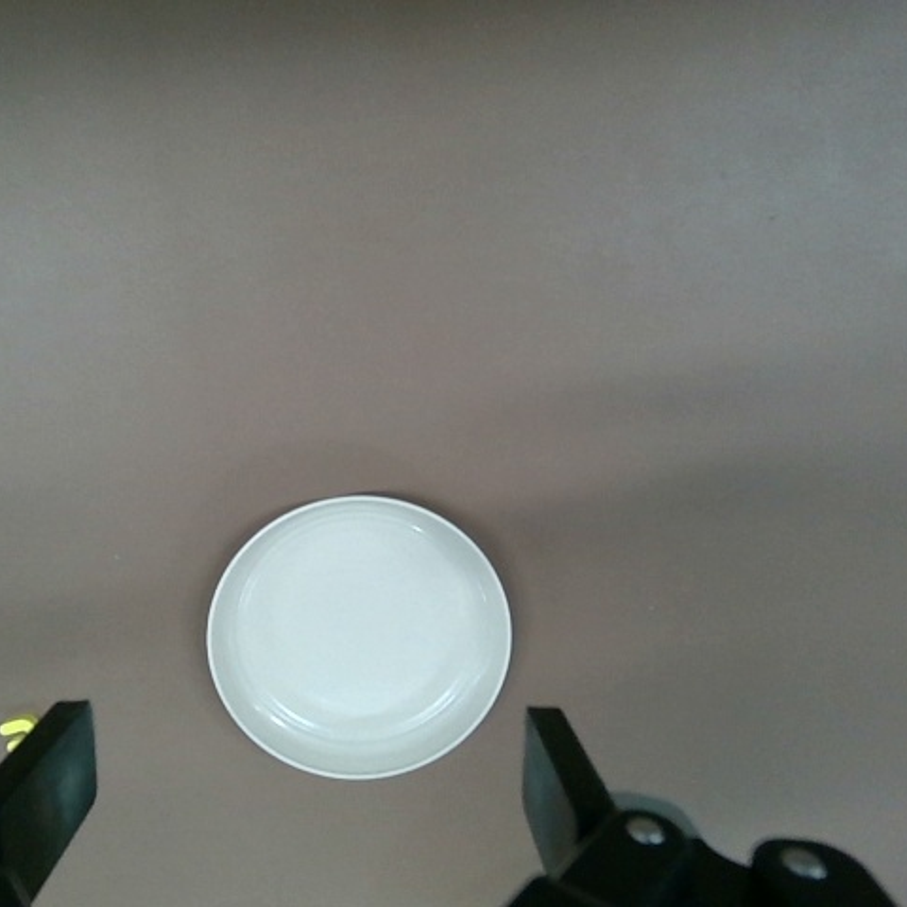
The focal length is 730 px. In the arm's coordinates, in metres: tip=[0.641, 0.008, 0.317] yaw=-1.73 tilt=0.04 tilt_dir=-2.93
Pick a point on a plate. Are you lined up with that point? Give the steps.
Plate: pixel (361, 615)
Spot straight below the gripper: (335, 472)
Gap right in the picture ≈ 0.017 m
Gap up in the picture ≈ -0.099 m
Picture right, in the arm's axes = (cos(yaw), sin(yaw)) = (cos(-1.73), sin(-1.73)) = (-0.159, -0.987)
Picture up, in the arm's axes = (-sin(yaw), cos(yaw)) = (0.987, -0.159)
Move = gap right × picture right + gap up × picture up = 0.017 × (-0.159, -0.987) + (-0.099) × (0.987, -0.159) = (-0.100, -0.001) m
New position = tip + move = (0.641, 0.008) + (-0.100, -0.001) = (0.541, 0.007) m
Distance to move = √((-0.100)² + (-0.001)²) = 0.100 m
Lined up (within 0.02 m)? 0.100 ≥ 0.02, so no
